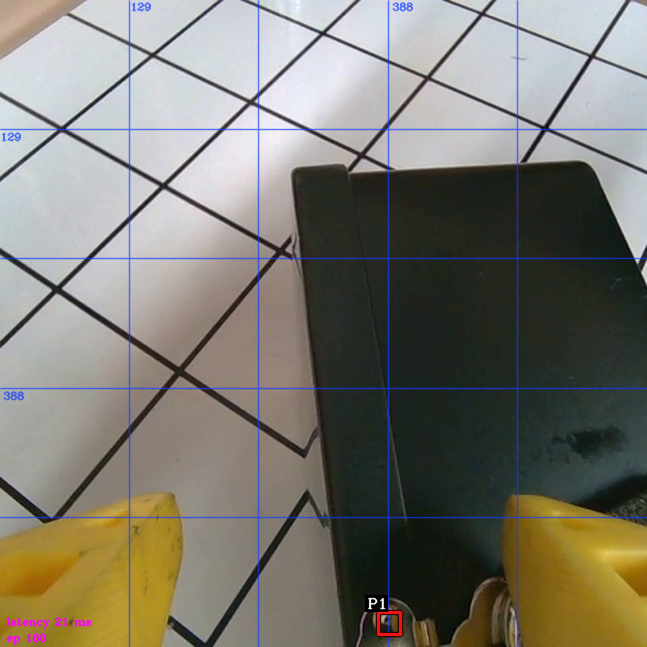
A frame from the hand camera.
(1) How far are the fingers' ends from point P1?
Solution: Approximately 2 cm
